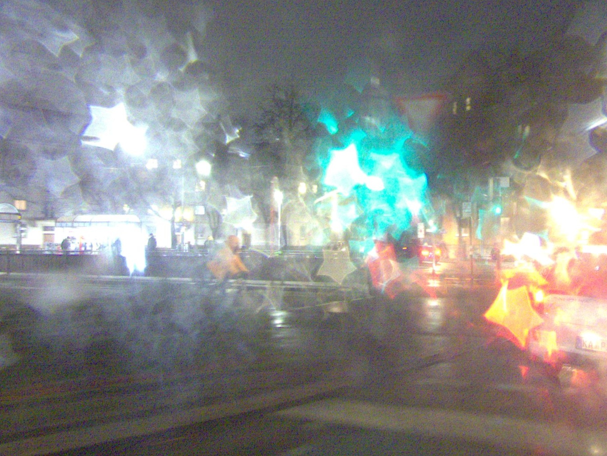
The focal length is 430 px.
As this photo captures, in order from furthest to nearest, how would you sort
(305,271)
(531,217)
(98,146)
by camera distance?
(98,146) > (531,217) > (305,271)

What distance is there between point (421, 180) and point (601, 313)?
10.1 feet

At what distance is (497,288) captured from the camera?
1289 centimetres

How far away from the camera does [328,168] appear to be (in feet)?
112

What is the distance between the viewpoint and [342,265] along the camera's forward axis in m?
13.4

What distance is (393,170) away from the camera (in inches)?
258

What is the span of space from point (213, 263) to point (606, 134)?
32779 mm

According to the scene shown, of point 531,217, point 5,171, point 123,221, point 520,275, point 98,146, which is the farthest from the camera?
point 98,146

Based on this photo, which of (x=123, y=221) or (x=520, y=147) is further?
(x=520, y=147)

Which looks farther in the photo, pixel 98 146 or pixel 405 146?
pixel 98 146

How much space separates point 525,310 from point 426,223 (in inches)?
1676

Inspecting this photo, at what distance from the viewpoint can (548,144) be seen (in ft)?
92.7

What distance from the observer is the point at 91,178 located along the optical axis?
55809 millimetres

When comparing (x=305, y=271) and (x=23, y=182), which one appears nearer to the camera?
(x=305, y=271)

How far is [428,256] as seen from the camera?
34.2 metres

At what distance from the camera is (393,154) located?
6.57 m

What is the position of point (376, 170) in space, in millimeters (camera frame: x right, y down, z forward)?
(1128, -845, 6599)

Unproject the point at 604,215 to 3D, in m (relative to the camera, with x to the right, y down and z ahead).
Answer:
(21.41, -0.85, 30.40)

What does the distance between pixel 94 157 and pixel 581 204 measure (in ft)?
178

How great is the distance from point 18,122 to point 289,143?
3765 centimetres

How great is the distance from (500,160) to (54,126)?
53.4 metres

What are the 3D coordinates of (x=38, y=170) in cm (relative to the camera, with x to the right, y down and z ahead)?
(-3268, -678, 5304)

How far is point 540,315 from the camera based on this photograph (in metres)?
4.44
